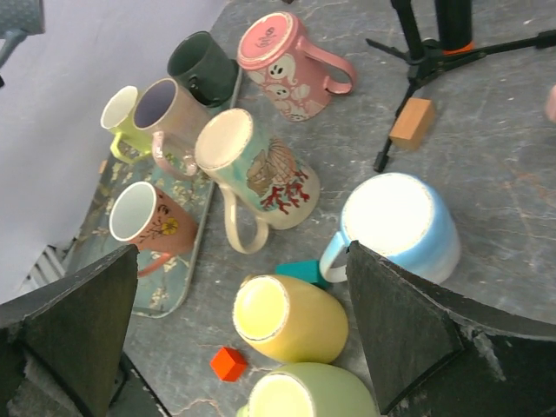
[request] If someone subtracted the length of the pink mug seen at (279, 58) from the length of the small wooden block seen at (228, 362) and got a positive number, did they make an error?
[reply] Yes
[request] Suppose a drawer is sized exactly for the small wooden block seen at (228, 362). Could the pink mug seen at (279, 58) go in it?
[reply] No
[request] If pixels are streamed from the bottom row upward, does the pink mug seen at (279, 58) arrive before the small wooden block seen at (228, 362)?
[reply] No
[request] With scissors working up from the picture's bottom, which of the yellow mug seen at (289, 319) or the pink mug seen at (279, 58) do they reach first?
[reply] The yellow mug
